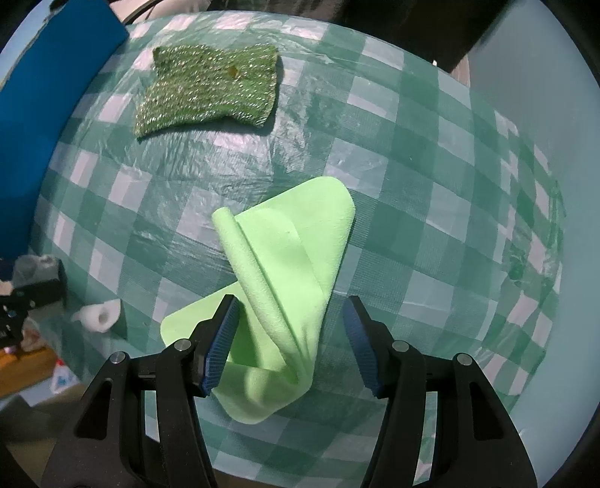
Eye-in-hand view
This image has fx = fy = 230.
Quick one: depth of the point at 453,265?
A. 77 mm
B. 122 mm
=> B
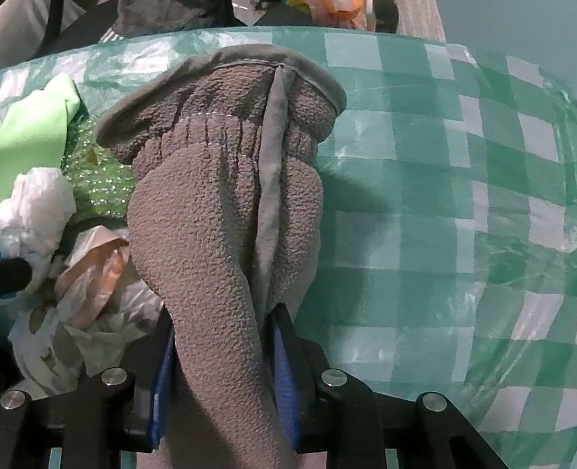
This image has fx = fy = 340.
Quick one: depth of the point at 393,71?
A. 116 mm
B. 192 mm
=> B
